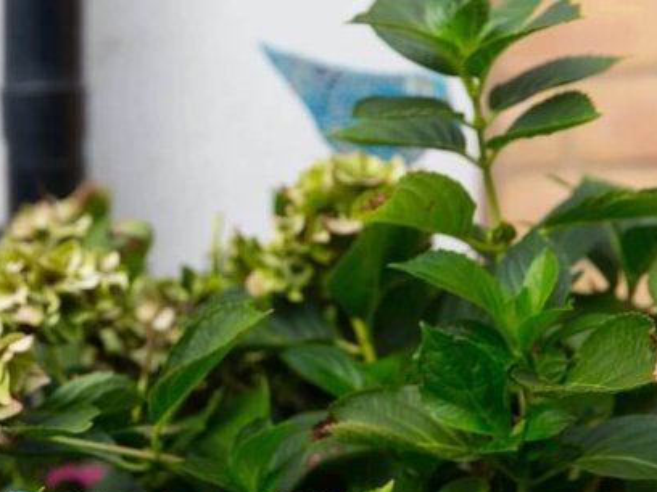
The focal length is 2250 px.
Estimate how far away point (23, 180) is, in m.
2.050
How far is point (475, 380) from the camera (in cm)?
118.8
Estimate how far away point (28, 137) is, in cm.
204.6
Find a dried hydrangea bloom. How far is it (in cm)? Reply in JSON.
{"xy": [311, 225], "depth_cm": 145.3}
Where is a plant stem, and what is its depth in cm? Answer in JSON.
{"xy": [485, 155], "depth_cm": 130.0}
